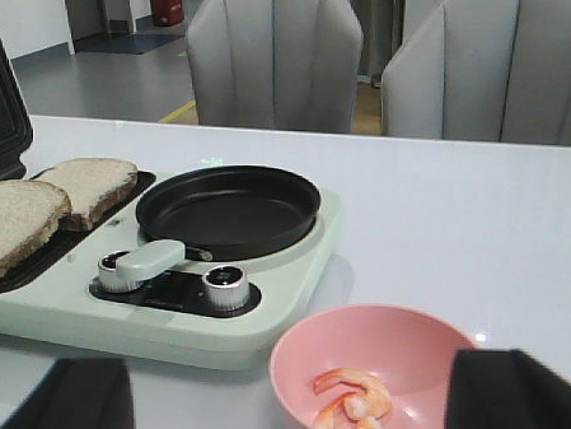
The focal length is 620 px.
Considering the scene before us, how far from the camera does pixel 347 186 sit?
0.773 meters

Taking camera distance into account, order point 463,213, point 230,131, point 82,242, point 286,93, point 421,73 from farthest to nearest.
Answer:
point 286,93, point 421,73, point 230,131, point 463,213, point 82,242

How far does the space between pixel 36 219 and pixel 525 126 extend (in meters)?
1.065

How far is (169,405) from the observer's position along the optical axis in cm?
43.8

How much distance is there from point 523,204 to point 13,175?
0.561 metres

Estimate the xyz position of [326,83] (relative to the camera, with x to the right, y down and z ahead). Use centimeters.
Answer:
(11.5, -37.0, 178.4)

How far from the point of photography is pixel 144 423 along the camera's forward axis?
0.423m

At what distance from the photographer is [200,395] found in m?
0.446

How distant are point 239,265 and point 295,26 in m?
1.439

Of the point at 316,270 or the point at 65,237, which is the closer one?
the point at 316,270

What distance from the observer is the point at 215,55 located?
1789 mm

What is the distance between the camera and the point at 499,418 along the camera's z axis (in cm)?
8.5

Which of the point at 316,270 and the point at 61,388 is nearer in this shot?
the point at 61,388

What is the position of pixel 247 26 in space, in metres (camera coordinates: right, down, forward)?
(-0.110, -0.541, 1.816)

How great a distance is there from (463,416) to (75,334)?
0.403m

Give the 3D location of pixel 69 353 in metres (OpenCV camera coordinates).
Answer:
(-0.169, 0.109, 0.488)

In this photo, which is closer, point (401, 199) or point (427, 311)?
point (427, 311)

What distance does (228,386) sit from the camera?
453 mm

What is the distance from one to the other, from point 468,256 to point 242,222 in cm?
22.4

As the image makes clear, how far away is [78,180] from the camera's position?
626mm

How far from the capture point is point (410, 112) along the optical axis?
1306 millimetres

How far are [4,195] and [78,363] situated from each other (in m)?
0.515

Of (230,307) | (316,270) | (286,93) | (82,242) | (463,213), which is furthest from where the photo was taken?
(286,93)
